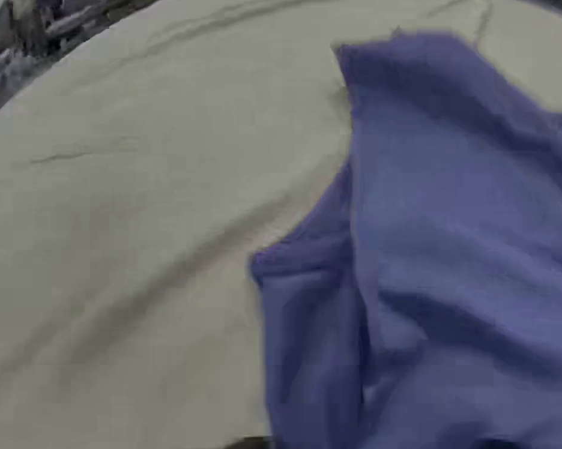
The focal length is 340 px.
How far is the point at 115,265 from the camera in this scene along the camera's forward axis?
0.183 m

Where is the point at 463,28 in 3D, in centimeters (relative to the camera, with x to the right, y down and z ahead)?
(21.9, -28.0, 37.5)

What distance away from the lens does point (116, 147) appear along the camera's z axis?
0.868ft

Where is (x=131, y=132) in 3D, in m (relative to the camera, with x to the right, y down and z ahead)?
(-0.129, -0.080, 0.276)

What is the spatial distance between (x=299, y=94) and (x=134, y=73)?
257 mm

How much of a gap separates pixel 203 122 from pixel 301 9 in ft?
1.119

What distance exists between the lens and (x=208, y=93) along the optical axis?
292mm

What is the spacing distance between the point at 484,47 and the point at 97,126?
0.419 meters

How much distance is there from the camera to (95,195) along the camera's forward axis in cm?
22.6

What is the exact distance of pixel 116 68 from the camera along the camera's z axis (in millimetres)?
440

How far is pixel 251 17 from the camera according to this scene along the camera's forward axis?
0.476 meters

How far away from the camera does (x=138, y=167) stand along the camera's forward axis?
0.234 metres

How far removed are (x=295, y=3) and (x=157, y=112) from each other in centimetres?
36.8

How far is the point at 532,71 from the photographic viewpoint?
0.285m

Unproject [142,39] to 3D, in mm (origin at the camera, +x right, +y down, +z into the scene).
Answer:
(-258, -326, 535)

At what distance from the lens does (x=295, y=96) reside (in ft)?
0.859

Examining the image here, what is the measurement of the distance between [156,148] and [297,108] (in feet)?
0.347
